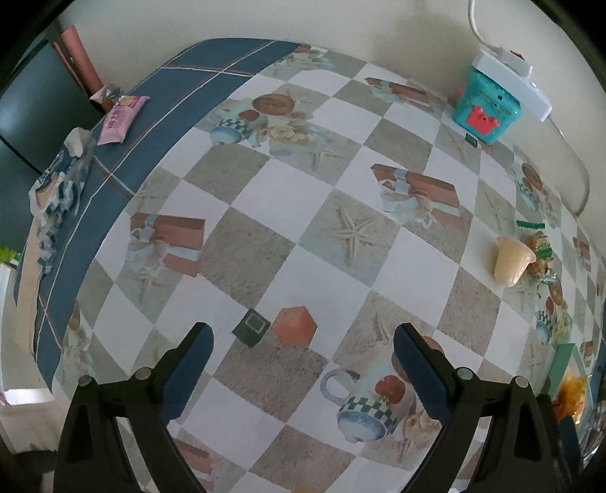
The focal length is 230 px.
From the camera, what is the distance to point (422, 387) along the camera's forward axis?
0.250 feet

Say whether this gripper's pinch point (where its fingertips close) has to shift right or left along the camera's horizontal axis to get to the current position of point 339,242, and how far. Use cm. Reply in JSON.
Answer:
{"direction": "right", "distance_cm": 3.0}

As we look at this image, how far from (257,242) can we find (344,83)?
243mm

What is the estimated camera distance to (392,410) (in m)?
0.144

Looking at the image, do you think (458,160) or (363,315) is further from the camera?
(458,160)

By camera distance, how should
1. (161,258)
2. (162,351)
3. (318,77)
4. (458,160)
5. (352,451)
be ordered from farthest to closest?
(318,77)
(458,160)
(161,258)
(162,351)
(352,451)

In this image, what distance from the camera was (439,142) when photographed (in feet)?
0.697

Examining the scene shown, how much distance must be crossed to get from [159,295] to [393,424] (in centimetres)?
21.9

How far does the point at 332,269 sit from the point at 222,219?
0.328 feet

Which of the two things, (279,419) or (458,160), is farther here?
(458,160)

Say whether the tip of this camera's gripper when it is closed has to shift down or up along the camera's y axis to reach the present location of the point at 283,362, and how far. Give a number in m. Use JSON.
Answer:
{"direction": "down", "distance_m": 0.039}

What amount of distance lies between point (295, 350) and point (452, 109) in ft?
1.220

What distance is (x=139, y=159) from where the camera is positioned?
21.0 cm

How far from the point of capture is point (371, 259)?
176 mm

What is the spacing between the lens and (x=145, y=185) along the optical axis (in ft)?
0.653

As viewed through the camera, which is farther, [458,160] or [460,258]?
[458,160]

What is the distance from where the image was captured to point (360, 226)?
0.184m

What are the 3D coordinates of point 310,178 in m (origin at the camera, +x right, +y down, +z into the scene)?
(0.007, -0.073, 0.196)

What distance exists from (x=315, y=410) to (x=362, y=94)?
0.339m

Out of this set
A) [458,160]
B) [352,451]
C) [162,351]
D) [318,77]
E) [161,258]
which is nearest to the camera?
[352,451]

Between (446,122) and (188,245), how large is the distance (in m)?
0.338

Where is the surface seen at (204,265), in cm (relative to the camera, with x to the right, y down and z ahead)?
(-7.9, 0.4, 17.6)

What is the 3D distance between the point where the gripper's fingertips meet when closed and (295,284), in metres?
0.045

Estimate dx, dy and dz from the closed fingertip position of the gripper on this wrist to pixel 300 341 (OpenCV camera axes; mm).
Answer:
(-1, 24, 30)

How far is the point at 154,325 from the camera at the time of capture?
16.3cm

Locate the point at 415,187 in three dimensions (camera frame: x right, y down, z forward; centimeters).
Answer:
(10.7, -6.9, 19.4)

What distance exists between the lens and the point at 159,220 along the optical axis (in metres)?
0.188
